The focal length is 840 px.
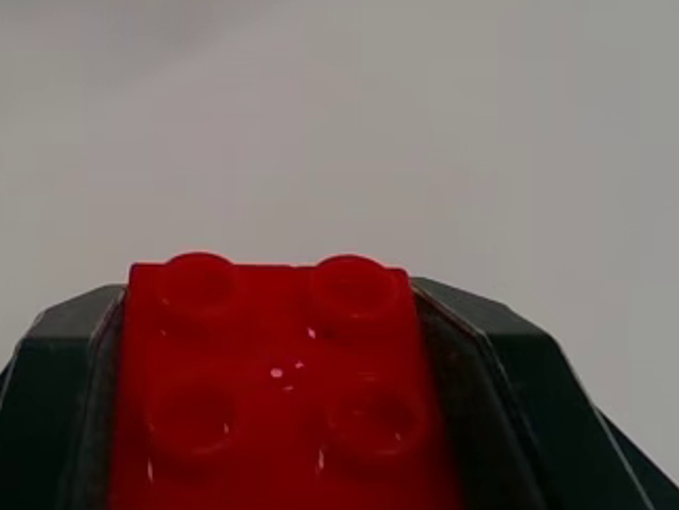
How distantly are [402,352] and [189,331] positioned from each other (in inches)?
0.84

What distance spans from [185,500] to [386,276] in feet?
0.105

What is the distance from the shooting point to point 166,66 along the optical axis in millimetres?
213

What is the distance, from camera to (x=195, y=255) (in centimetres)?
8.9

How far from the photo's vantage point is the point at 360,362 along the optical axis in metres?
0.083

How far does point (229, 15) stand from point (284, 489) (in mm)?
188

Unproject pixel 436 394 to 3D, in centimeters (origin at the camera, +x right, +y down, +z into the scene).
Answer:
(0.9, 1.3, 8.2)

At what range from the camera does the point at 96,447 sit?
0.067 m

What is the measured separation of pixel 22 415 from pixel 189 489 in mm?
16

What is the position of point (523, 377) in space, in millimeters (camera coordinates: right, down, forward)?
(15, 10, 72)

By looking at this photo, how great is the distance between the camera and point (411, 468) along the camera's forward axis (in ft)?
0.248

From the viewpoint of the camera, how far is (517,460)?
6.6 centimetres

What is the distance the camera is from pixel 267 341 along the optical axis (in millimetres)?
84

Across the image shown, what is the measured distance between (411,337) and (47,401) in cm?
3.8

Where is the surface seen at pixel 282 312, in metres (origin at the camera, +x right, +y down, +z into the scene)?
(-0.006, 0.006, 0.087)

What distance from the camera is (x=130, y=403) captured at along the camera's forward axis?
0.077 meters

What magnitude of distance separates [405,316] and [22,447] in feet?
0.138

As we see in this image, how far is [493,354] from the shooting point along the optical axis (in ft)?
0.245
